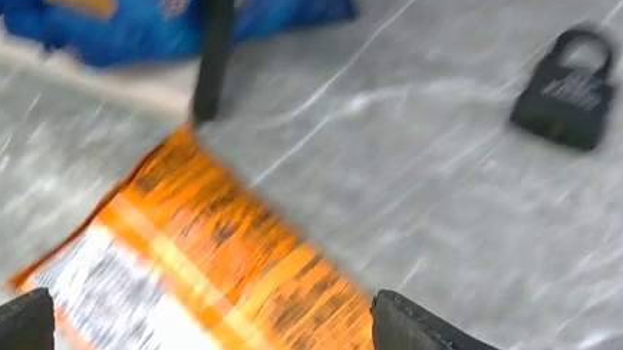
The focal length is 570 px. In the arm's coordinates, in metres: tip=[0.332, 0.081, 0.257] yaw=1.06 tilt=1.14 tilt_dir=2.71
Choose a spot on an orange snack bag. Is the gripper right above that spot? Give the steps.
Orange snack bag: pixel (217, 322)
Where the gripper would land: (285, 348)
Error right in the image ≈ -0.043 m
Error up in the image ≈ 0.017 m
Image right, in the arm's axes = (cos(yaw), sin(yaw)) = (cos(1.06), sin(1.06)) = (0.489, 0.872)
Image up, in the arm's axes = (-sin(yaw), cos(yaw)) = (-0.872, 0.489)
Move = error right × image right + error up × image up = -0.043 × (0.489, 0.872) + 0.017 × (-0.872, 0.489) = (-0.036, -0.029) m
New position = tip + move = (0.332, 0.081) + (-0.036, -0.029) = (0.296, 0.052) m
Distance to move = √((-0.036)² + (-0.029)²) = 0.046 m
Lined up (within 0.02 m)? 0.046 ≥ 0.02, so no
